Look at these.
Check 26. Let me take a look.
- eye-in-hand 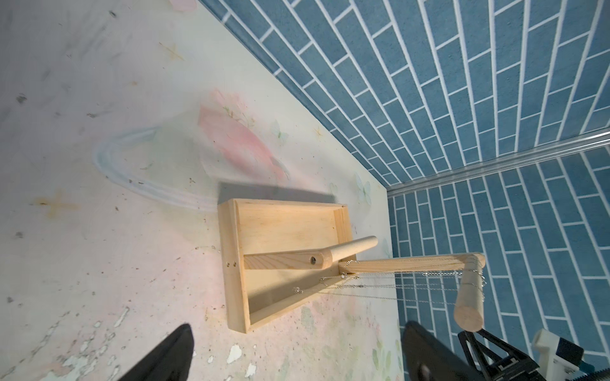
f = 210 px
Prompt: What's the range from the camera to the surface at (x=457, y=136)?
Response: approximately 23.5 in

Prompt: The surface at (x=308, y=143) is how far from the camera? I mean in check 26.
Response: approximately 18.7 in

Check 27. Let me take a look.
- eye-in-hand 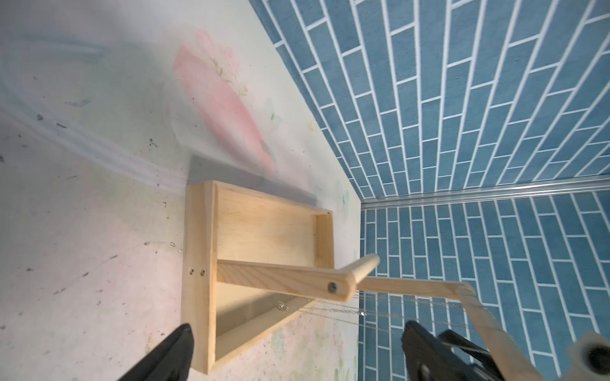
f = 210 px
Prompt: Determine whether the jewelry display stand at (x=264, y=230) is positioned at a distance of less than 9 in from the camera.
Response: no

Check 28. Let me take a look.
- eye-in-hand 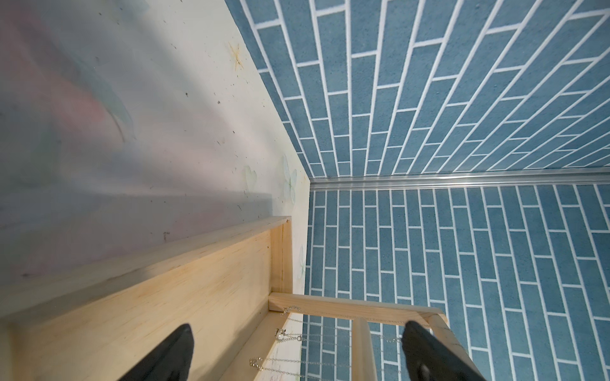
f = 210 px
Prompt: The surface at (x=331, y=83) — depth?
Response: approximately 13.9 in

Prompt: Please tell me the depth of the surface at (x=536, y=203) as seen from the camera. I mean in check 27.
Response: approximately 24.9 in

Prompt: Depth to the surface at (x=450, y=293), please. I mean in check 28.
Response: approximately 22.3 in

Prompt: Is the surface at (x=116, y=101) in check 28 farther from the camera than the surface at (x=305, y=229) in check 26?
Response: no

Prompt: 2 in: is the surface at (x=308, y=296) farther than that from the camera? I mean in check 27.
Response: yes

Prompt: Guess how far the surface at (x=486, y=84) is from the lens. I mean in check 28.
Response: approximately 13.2 in

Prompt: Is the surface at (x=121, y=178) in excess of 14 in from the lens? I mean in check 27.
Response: no

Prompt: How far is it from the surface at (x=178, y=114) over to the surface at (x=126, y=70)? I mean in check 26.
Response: approximately 2.3 in

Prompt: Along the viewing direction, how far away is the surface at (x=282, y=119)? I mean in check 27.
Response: approximately 14.4 in

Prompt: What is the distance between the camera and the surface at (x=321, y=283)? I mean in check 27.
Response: approximately 5.4 in

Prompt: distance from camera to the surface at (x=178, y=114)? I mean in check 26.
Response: approximately 10.5 in

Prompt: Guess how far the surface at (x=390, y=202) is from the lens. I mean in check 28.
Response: approximately 26.1 in

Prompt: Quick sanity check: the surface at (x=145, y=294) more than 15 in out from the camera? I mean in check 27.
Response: no

